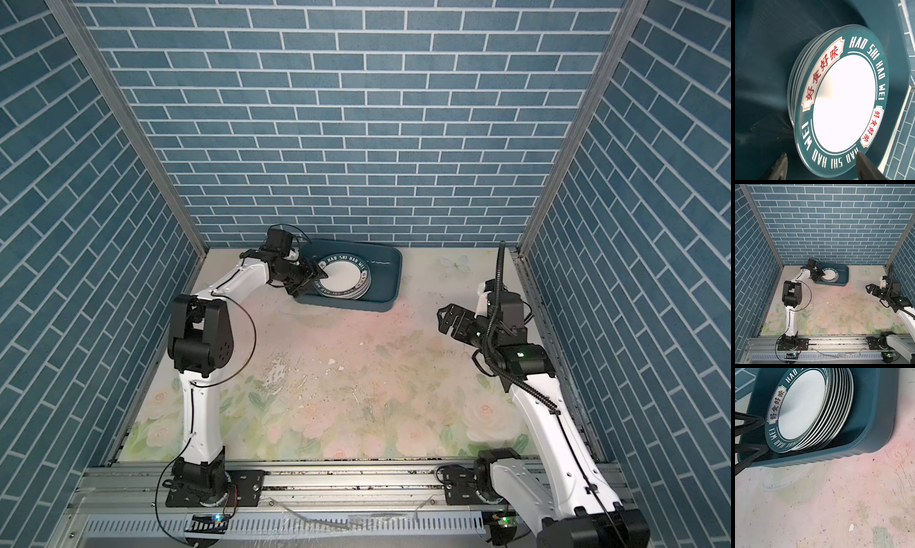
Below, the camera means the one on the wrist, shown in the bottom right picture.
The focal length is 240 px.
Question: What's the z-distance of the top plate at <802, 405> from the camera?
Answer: 49.6 cm.

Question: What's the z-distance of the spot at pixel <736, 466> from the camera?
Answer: 47.6 cm.

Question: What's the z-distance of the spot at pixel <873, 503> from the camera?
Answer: 38.0 cm.

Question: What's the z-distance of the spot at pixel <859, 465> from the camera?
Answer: 42.2 cm.

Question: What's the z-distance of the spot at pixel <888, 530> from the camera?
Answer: 34.8 cm.

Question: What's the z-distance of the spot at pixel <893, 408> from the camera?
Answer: 37.2 cm.

